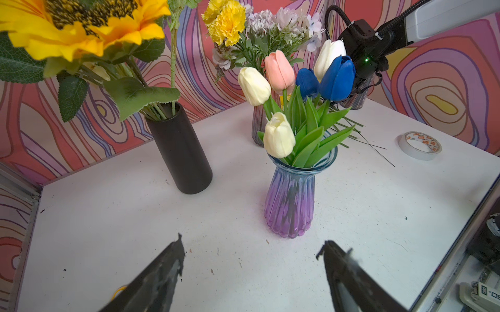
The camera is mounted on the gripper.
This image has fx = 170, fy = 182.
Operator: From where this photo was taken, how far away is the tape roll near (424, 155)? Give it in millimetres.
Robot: About 479 mm.
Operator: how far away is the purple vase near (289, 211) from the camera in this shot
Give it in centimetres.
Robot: About 31.0 cm.
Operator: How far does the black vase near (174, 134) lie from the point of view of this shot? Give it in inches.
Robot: About 13.4 in.
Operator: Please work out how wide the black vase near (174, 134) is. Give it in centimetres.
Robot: About 8.1 cm.
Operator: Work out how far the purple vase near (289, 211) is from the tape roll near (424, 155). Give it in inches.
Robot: About 17.8 in.
